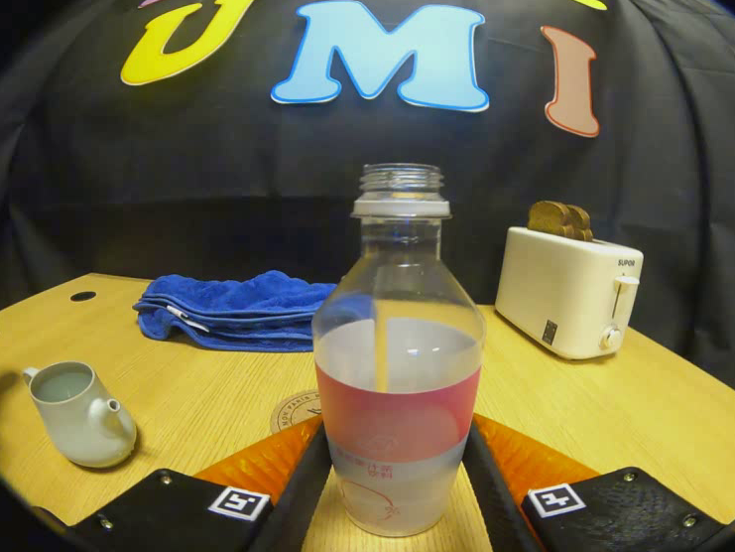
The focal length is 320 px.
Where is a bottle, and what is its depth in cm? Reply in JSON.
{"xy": [399, 323], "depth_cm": 9.1}
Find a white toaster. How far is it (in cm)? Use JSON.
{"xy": [566, 278], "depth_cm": 32.5}
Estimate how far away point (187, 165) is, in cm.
43.3
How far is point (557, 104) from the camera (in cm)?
43.6
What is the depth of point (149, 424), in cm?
16.9
